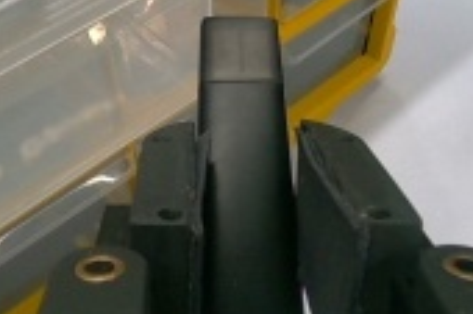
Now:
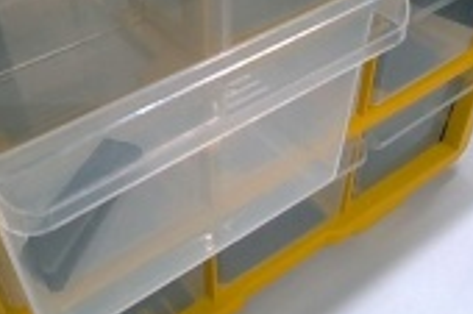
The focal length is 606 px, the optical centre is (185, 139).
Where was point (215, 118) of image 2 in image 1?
[41, 28]
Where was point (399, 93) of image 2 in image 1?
[311, 7]
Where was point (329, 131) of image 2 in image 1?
[193, 41]
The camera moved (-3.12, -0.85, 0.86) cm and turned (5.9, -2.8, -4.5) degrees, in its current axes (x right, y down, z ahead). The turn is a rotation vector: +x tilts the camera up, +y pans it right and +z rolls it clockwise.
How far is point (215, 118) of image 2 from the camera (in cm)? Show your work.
Same point in image 1: (41, 28)
Lens distortion: small
Without the rotation = (41, 28) rotated by (-5.9, 2.8, 4.5) degrees = (80, 83)
Parallax in x = 80 - 215 = -135 px
Pixels from centre = 80 - 185 = -105 px
Depth = (focal length * move right - pixels from centre * move ahead) / parallax = (606 * (-3.12) - (-105) * 0.86) / (-135) = (-1890.72 - (-90.3)) / (-135) = -1800.42 / (-135) = 13.3 cm
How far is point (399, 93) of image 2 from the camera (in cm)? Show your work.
Same point in image 1: (311, 7)
Lens distortion: small
Without the rotation = (311, 7) rotated by (-5.9, 2.8, 4.5) degrees = (347, 81)
Parallax in x = 347 - 399 = -52 px
Pixels from centre = 347 - 185 = 162 px
Depth = (focal length * move right - pixels from centre * move ahead) / parallax = (606 * (-3.12) - 162 * 0.86) / (-52) = (-1890.72 - 139.32) / (-52) = -2030.04 / (-52) = 39.0 cm
